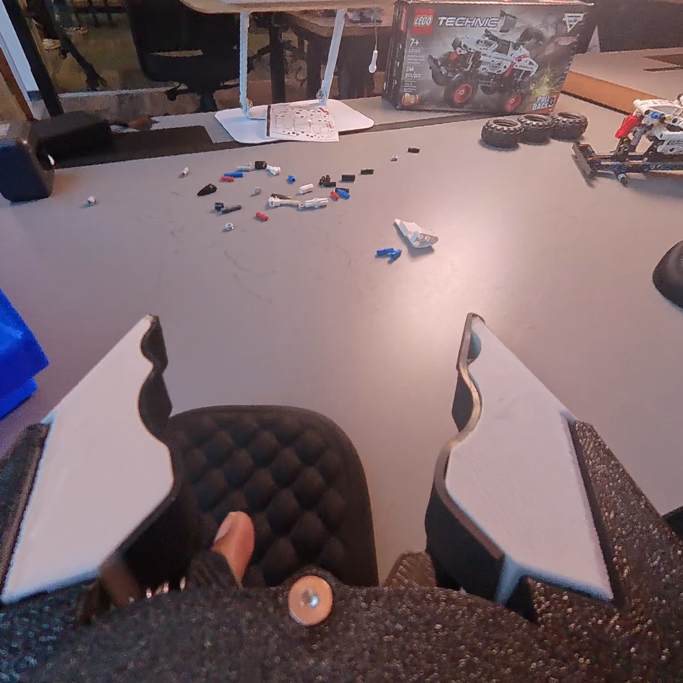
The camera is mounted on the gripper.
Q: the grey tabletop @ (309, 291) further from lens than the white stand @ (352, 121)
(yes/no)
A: no
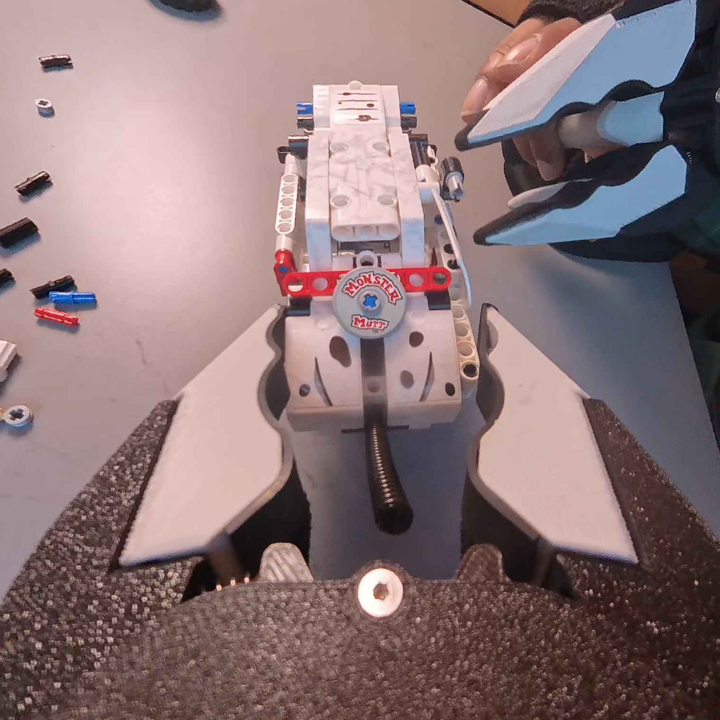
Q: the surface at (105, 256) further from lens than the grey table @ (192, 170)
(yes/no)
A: no
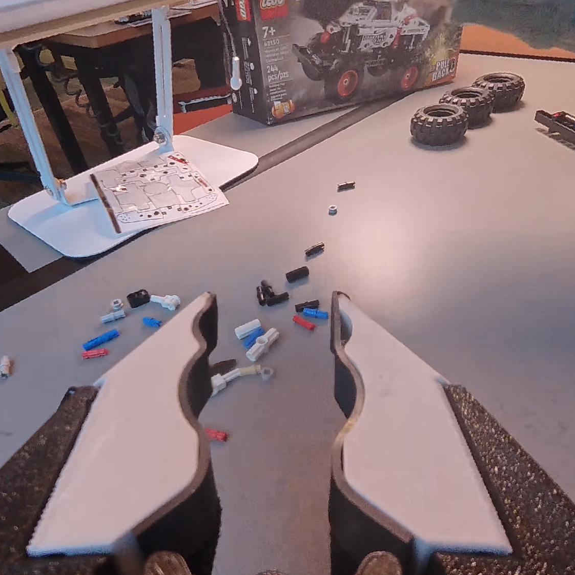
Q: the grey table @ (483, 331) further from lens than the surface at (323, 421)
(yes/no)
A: yes
